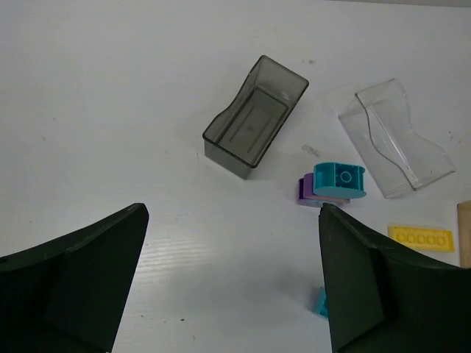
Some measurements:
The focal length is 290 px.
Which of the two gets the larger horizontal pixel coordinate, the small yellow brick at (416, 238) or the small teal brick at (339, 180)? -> The small yellow brick
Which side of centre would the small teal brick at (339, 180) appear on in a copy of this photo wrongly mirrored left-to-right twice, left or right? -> Right
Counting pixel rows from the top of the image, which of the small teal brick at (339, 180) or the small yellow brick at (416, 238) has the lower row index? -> The small teal brick
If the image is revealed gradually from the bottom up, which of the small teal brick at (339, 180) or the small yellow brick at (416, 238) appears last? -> The small teal brick
